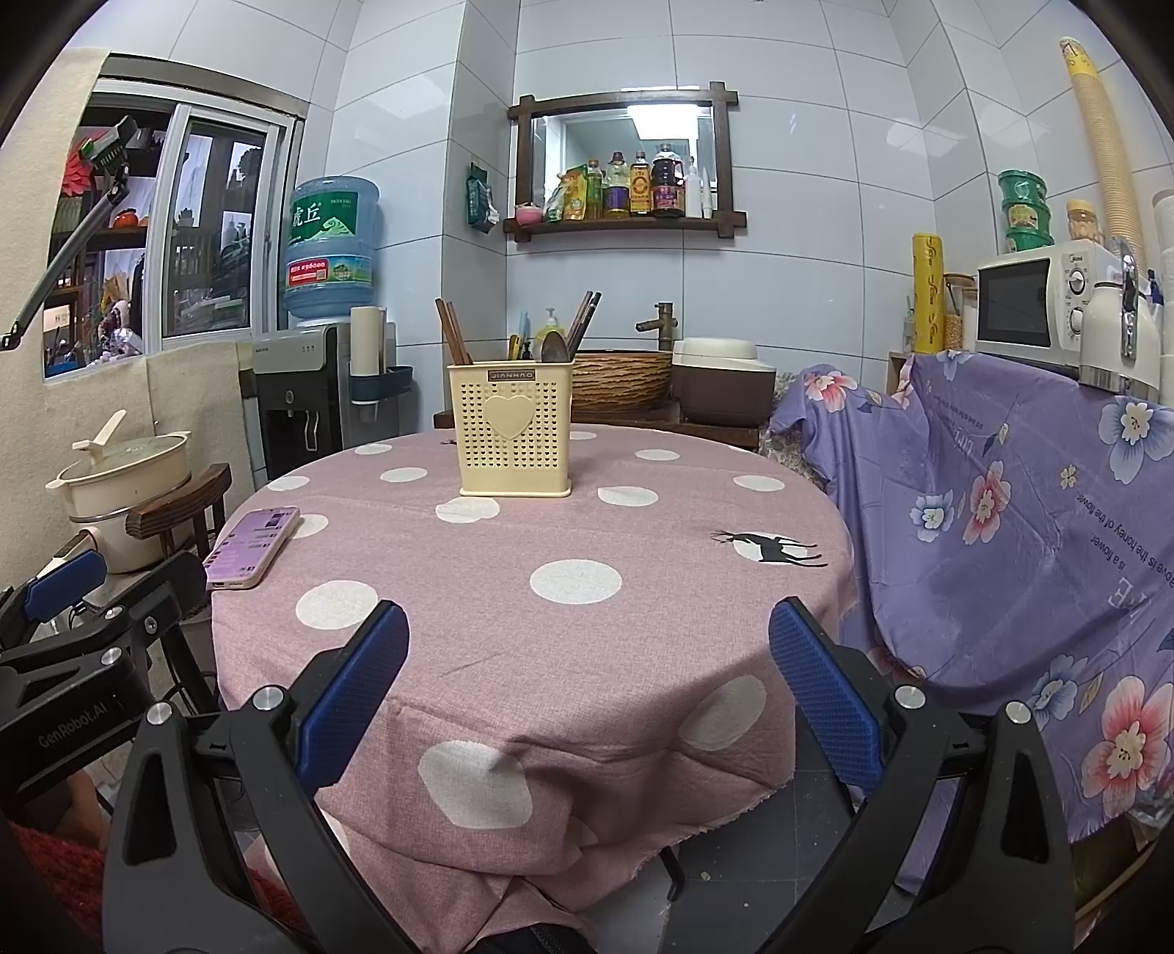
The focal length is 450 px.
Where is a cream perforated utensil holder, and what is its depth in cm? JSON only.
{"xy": [511, 409], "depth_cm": 49.5}
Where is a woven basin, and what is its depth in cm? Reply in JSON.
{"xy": [609, 379], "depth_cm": 101.8}
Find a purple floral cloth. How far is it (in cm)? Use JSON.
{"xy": [972, 548], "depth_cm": 60.7}
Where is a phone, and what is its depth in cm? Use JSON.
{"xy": [242, 558], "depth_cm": 32.2}
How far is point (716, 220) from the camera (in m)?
1.15
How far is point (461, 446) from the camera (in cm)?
51.3
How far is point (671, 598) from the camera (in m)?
0.32
